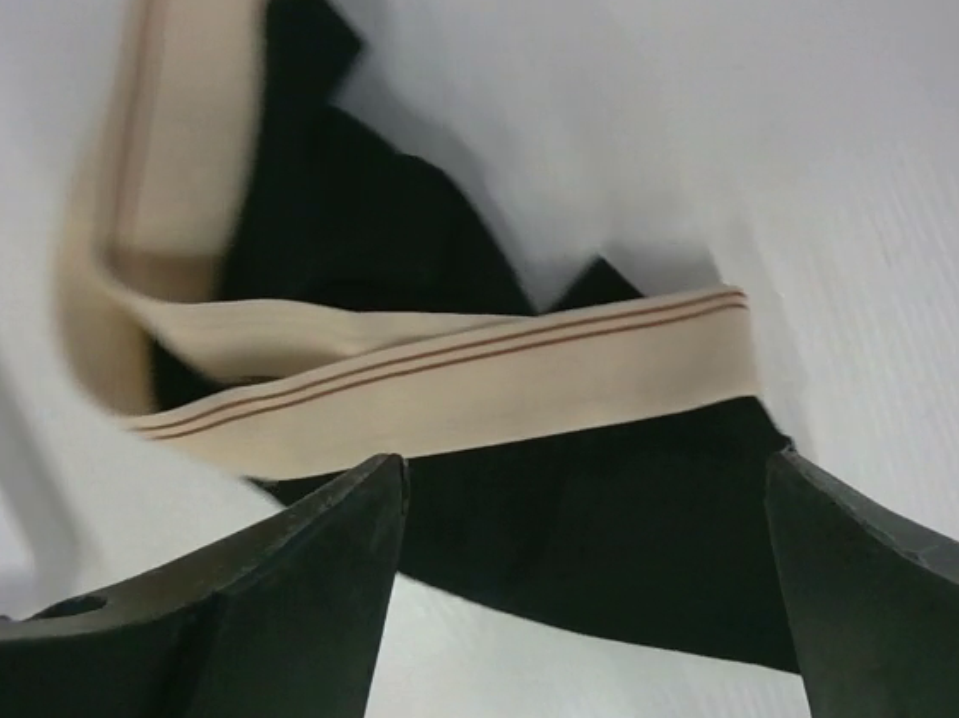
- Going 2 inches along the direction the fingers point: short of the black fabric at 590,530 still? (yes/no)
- No
